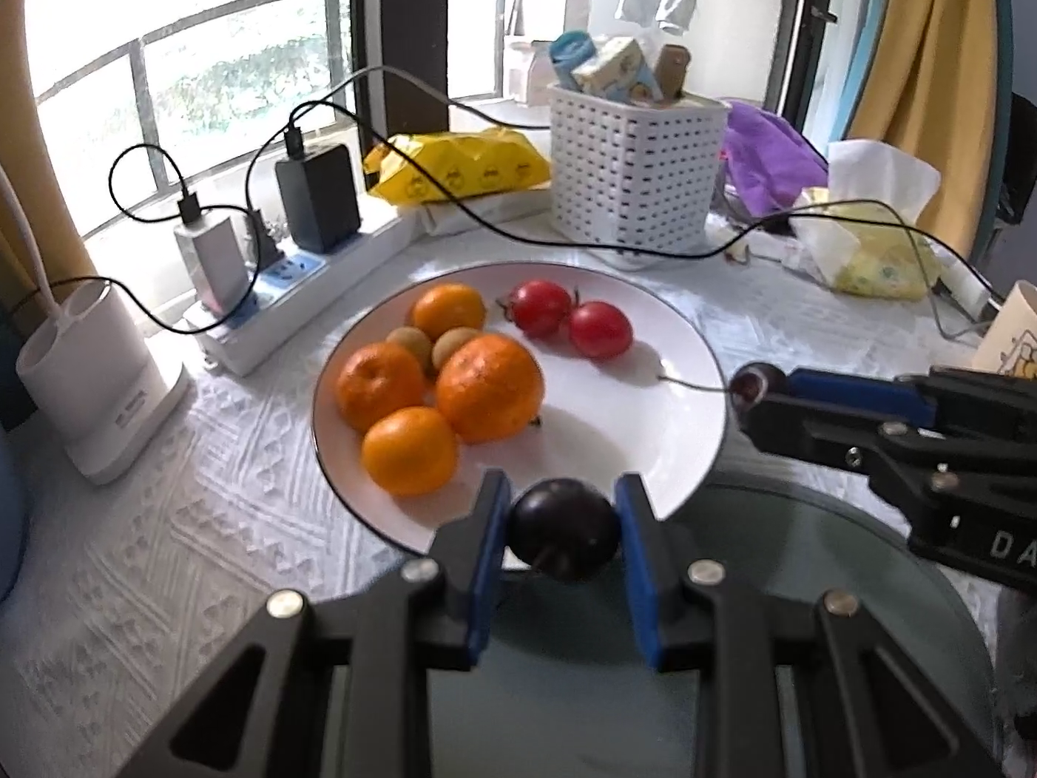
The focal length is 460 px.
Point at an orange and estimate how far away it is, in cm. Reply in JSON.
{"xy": [490, 388], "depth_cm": 16.7}
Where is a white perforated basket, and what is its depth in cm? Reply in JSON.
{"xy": [634, 174], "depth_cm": 25.3}
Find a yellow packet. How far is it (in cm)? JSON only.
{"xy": [490, 161], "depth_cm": 31.2}
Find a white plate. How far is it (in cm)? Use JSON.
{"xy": [609, 418], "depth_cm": 20.2}
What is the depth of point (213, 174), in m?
1.137
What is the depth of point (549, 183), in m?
0.348
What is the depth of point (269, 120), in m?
1.226
